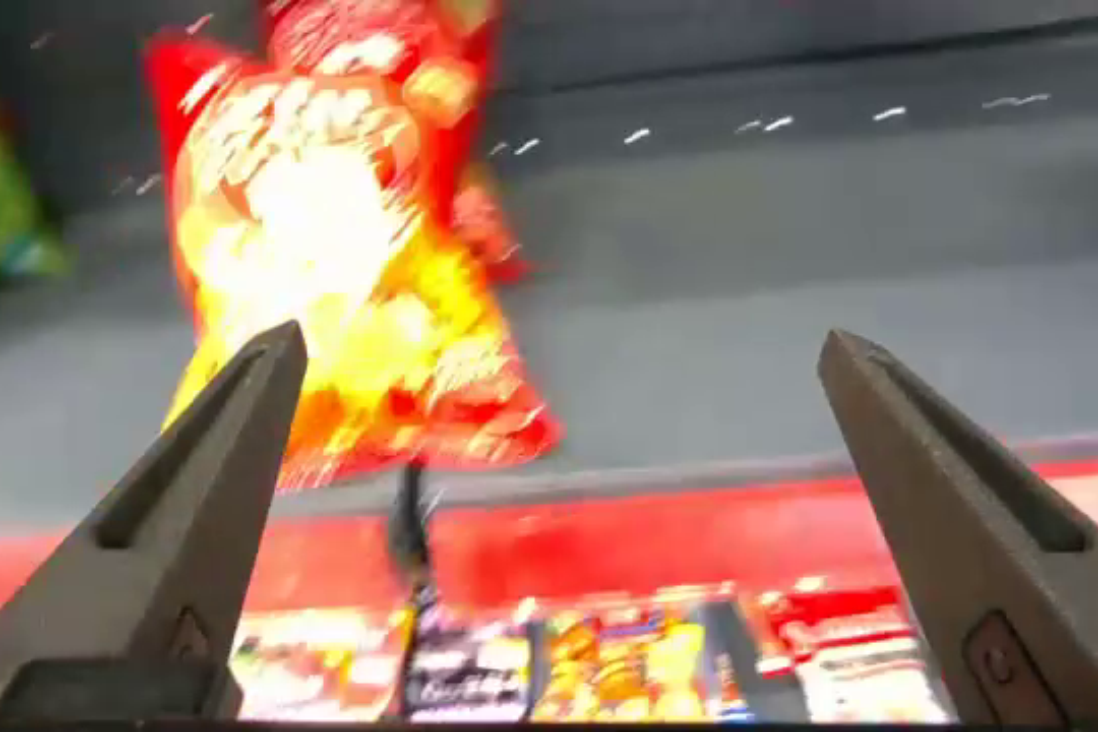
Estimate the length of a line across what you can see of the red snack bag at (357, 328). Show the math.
True size ≈ 15.3 cm
Edges: (343, 75), (366, 469)
Size in the image = √((366 - 343)² + (469 - 75)²) = 395 px
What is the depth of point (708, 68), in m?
0.42
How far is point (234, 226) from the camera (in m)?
0.23
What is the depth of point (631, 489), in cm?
23.1
